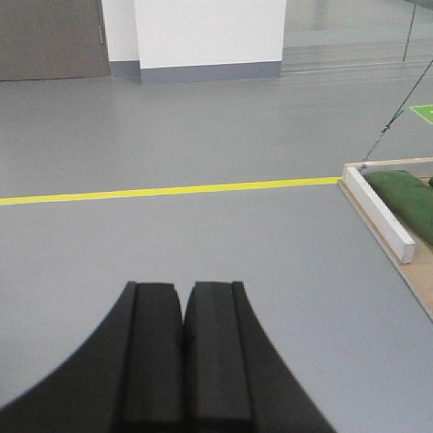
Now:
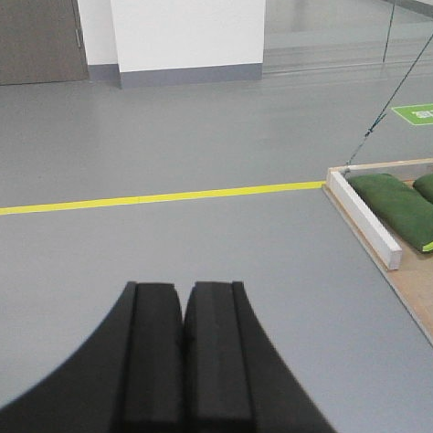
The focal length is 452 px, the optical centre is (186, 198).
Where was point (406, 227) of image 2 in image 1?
[420, 222]
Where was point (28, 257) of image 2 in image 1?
[51, 243]
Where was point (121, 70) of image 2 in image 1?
[142, 67]
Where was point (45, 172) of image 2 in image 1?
[67, 164]
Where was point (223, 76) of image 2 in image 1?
[242, 74]
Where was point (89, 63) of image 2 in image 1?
[110, 60]
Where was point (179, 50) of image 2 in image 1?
[199, 48]
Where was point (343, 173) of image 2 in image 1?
[359, 169]
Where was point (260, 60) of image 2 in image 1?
[280, 58]
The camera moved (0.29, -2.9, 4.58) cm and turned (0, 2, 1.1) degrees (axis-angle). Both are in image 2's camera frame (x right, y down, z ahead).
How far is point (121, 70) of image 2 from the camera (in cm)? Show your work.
Match in image 1: (142, 67)
Lens distortion: small
With the camera's turn undone = (142, 67) rotated by (0, -2, -1.1) degrees = (123, 67)
Shift in y = 67 - 70 = -3 px, too small to triangulate
Depth ≈ 294.9 cm
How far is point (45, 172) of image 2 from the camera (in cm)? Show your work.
Match in image 1: (67, 164)
Lens distortion: small
With the camera's turn undone = (67, 164) rotated by (0, -2, -1.1) degrees = (49, 166)
Shift in y = 166 - 172 = -6 px, too small to triangulate
Depth ≈ 207.4 cm
